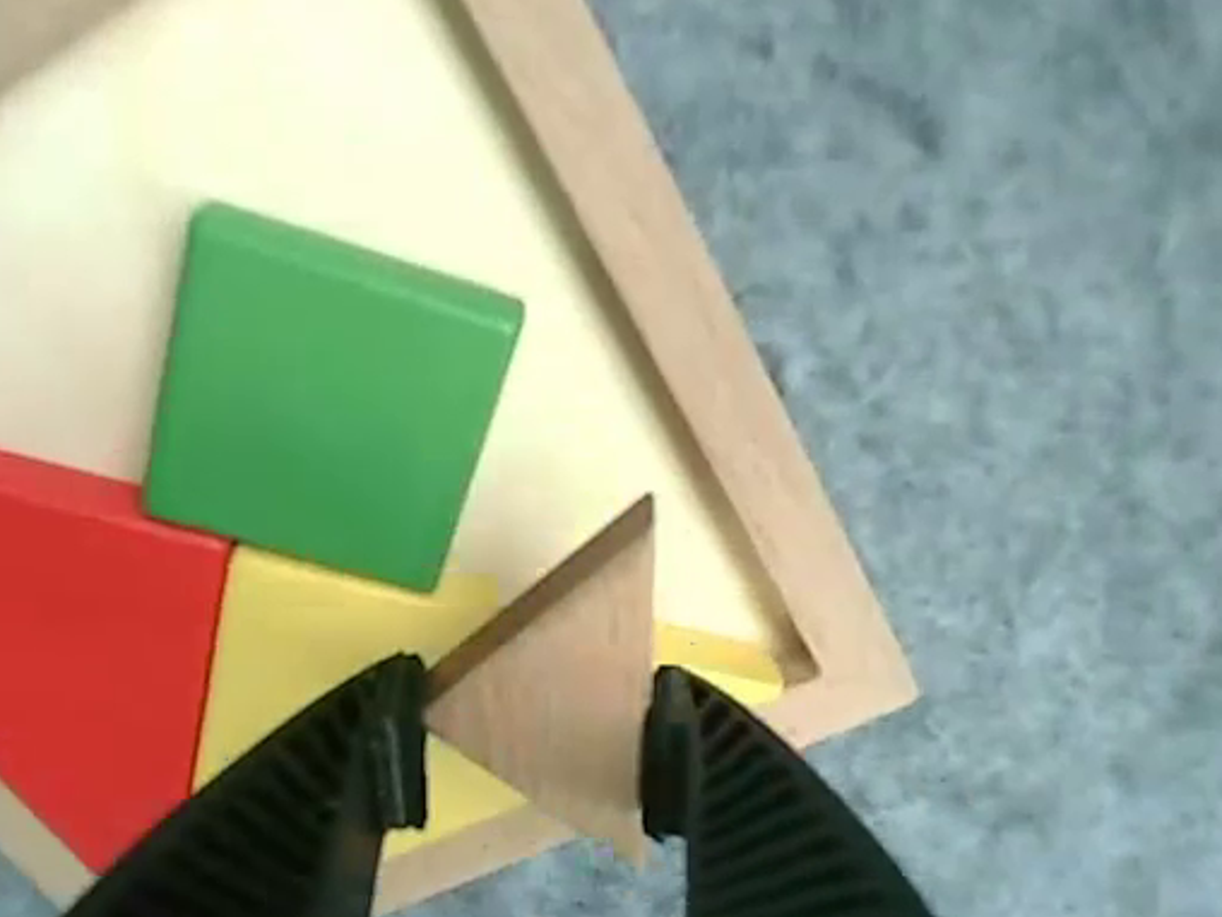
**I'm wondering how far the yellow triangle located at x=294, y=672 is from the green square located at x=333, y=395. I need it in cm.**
3.7 cm.

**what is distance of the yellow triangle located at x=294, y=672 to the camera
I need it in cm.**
13.3 cm.

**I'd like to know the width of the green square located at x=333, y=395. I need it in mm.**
35 mm.

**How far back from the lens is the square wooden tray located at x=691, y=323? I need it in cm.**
11.3 cm.

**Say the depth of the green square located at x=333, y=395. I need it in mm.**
117 mm.

